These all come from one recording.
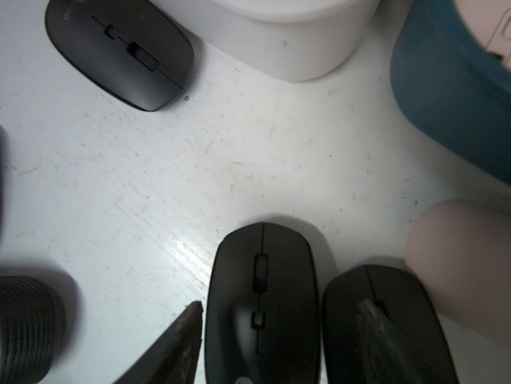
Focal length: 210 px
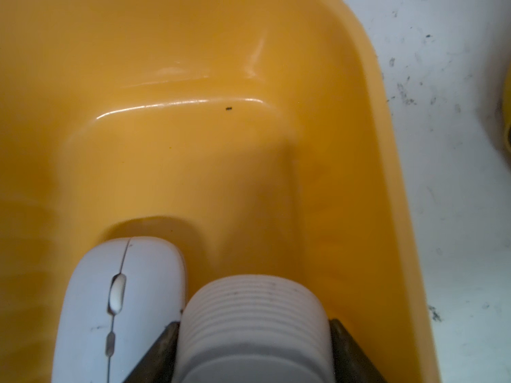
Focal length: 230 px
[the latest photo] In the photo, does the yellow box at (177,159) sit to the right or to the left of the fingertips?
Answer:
left
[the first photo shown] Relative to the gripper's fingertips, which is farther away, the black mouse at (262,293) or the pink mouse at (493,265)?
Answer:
pink mouse
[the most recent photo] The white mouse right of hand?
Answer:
No
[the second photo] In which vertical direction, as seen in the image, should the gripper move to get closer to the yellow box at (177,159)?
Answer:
up
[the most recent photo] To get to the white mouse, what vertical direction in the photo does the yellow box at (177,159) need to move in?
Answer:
down
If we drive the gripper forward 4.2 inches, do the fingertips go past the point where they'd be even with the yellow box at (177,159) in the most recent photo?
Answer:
Yes
